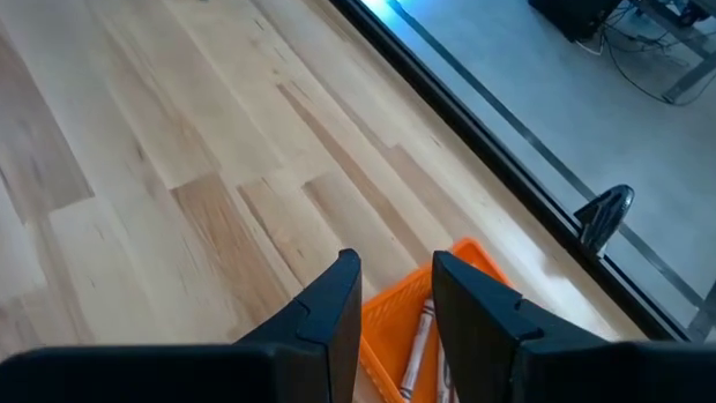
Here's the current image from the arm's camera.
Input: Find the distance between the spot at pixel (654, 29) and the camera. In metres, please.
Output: 2.606 m
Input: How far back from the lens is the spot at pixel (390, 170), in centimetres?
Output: 35.3 cm
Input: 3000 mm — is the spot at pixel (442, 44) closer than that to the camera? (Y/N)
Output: Y
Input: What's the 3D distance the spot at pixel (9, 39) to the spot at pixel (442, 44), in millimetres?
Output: 2028 mm
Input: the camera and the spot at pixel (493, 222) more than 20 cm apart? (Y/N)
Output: Y
